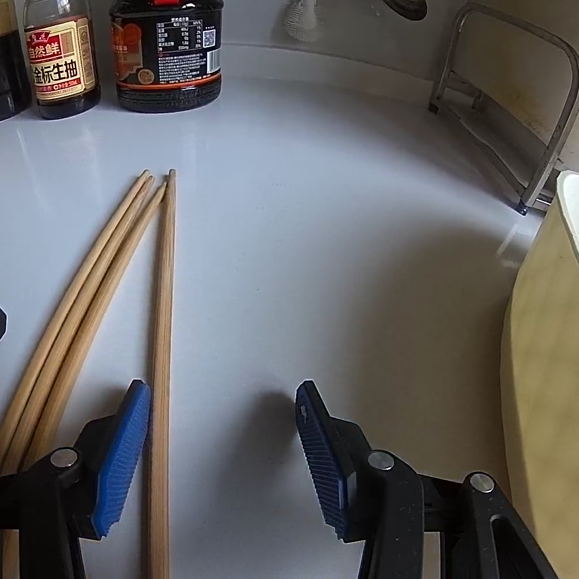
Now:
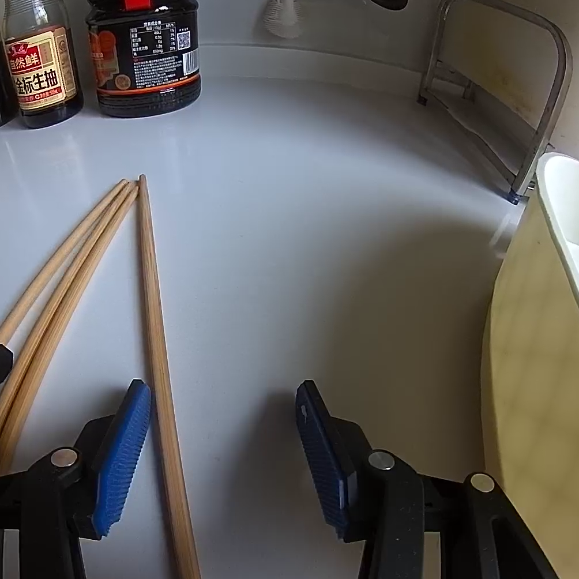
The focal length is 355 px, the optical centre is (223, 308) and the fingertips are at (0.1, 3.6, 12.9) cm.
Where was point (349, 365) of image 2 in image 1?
[373, 368]
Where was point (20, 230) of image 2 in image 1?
[36, 223]
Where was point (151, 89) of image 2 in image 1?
[174, 85]
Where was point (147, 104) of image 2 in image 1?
[168, 100]
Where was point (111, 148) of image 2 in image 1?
[129, 142]
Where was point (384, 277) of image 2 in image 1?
[404, 281]
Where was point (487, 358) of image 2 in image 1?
[508, 361]
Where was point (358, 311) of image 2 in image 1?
[380, 314]
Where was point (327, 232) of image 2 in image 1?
[348, 236]
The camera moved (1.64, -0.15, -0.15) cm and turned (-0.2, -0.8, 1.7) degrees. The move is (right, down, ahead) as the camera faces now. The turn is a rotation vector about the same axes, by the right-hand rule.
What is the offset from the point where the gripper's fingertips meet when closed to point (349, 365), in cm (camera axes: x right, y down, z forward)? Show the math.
Match in image 1: (373, 368)
Lens distortion: too large to triangulate
Depth by eye ≈ 13.6 cm
Right of the camera ≈ 5.1 cm
Down from the camera ≈ 2.3 cm
Offset = (right, down, depth) - fingertips = (5.1, 2.3, 13.6) - (0.1, 3.6, 12.9) = (5.0, -1.3, 0.7) cm
Would closing now pinch that exact spot? maybe
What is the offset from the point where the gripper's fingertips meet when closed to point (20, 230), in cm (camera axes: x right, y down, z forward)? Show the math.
Match in image 1: (36, 223)
Lens distortion: too large to triangulate
Depth by eye ≈ 18.9 cm
Right of the camera ≈ -12.5 cm
Down from the camera ≈ -4.8 cm
Offset = (right, down, depth) - fingertips = (-12.5, -4.8, 18.9) - (0.1, 3.6, 12.9) = (-12.6, -8.4, 6.0) cm
Would closing now pinch that exact spot? no
